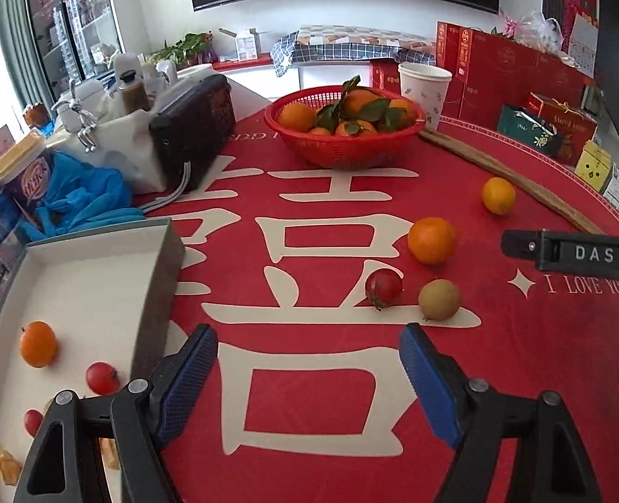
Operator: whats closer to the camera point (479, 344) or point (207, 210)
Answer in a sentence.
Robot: Point (479, 344) is closest.
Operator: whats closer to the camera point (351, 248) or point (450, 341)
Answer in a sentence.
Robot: Point (450, 341) is closest.
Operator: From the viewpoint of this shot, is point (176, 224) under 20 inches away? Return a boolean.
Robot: true
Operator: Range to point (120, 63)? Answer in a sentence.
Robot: That's 7.2 inches.
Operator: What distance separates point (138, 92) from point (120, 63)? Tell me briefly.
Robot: About 1.7 inches apart.
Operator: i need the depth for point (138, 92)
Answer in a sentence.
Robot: The depth is 7.9 inches.
